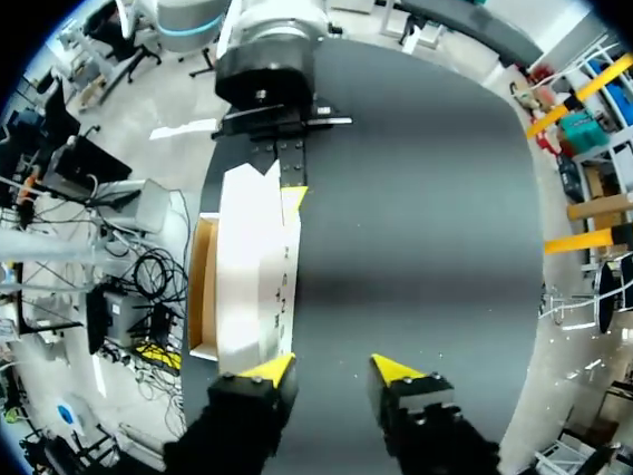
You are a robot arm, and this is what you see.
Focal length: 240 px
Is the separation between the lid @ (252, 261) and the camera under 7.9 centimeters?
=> nope
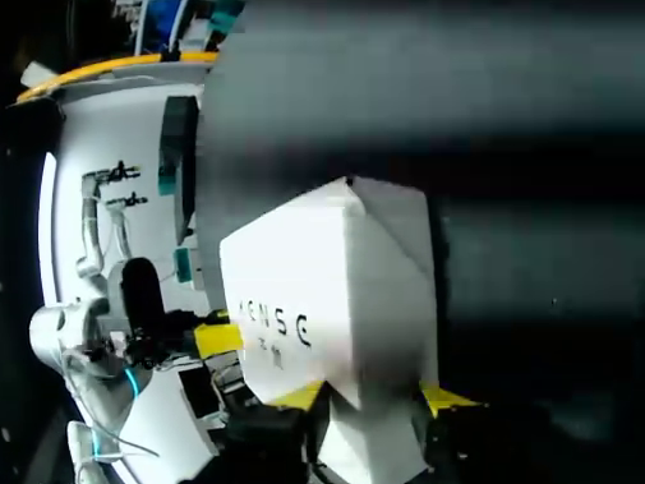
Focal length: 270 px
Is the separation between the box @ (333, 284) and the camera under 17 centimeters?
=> yep
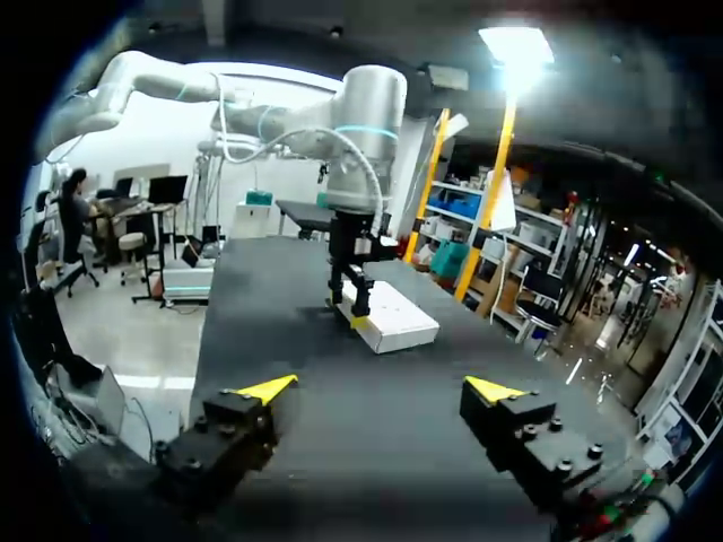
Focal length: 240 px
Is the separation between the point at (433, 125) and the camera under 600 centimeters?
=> yep
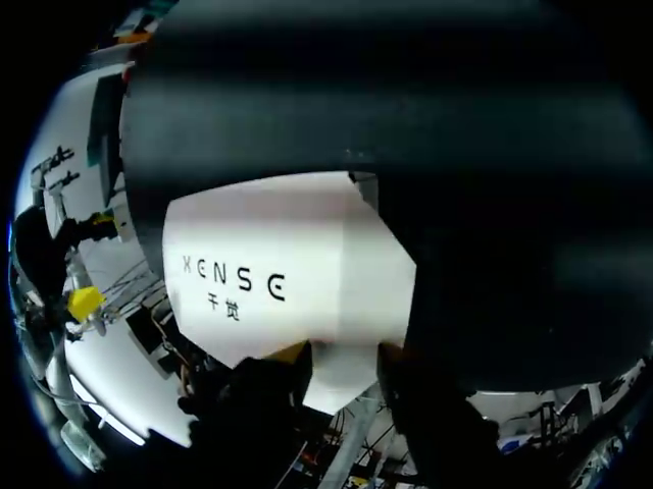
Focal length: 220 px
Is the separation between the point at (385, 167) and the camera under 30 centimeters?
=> yep
